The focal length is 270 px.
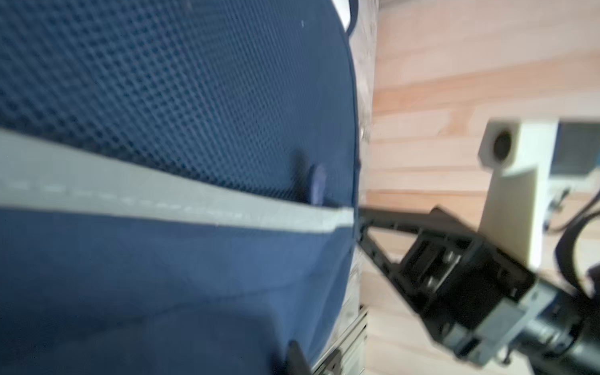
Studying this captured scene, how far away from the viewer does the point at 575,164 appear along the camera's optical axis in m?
0.177

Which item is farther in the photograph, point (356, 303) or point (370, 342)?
point (370, 342)

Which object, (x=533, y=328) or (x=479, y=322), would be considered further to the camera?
(x=533, y=328)

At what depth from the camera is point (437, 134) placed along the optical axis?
2.250 ft

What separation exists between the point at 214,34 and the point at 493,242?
0.225 meters

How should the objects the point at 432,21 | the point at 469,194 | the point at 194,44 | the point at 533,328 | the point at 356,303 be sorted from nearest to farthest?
the point at 194,44, the point at 533,328, the point at 356,303, the point at 469,194, the point at 432,21

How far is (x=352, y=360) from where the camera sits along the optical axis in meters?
0.586

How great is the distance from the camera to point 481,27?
26.03 inches

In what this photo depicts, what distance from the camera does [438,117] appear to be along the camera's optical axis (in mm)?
687

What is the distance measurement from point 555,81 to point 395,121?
11.12 inches

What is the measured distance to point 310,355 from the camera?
146 mm

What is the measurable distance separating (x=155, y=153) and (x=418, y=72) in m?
0.769

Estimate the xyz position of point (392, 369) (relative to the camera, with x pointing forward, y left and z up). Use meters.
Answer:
(0.688, -0.226, -0.428)

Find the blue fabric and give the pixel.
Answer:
[95, 289]

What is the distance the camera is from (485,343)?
17.4cm

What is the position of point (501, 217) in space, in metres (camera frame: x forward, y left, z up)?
(0.204, -0.135, -0.020)

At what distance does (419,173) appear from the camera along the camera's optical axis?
69.5cm

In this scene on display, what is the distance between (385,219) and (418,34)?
26.42 inches
